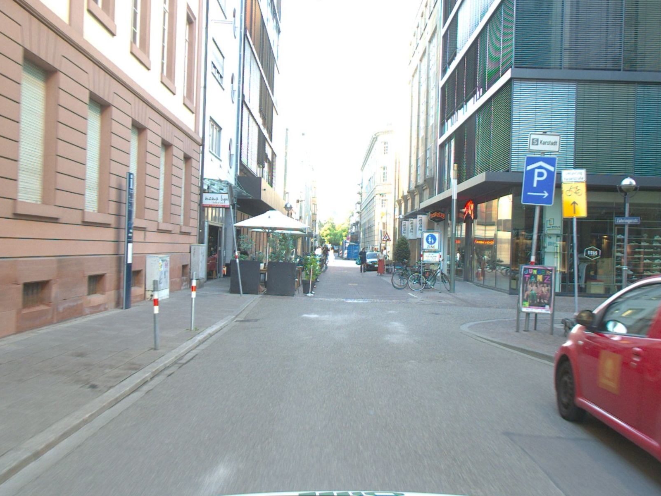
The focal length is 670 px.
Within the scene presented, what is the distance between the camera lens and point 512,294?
80.0 ft

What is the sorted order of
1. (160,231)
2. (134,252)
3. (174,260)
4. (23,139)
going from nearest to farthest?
(23,139) → (134,252) → (160,231) → (174,260)

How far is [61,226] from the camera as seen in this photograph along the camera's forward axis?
11.3 m

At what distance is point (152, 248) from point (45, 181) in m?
6.15

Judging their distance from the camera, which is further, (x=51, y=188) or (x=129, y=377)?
(x=51, y=188)

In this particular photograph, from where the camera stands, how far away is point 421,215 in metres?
43.7

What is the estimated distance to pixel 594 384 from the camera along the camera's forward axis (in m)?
5.93

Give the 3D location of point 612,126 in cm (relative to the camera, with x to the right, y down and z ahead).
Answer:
(1012, -416, 2420)

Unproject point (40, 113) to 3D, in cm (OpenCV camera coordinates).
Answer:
(-478, -210, 1087)

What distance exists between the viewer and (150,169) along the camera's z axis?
16.8 m

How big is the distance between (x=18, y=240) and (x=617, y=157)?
21.0m

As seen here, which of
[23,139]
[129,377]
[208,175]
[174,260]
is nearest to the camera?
[129,377]

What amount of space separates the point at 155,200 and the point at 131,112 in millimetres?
3002

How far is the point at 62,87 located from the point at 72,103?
0.44 meters

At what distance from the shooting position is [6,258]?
941cm

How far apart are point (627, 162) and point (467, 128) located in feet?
30.9

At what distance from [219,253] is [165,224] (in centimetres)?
1050

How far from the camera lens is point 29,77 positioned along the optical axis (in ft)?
34.1

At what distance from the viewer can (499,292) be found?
25845 millimetres

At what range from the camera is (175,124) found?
19.0 meters

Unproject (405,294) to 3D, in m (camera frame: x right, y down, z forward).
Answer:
(2.67, 1.58, 24.09)

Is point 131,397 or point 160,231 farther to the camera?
point 160,231
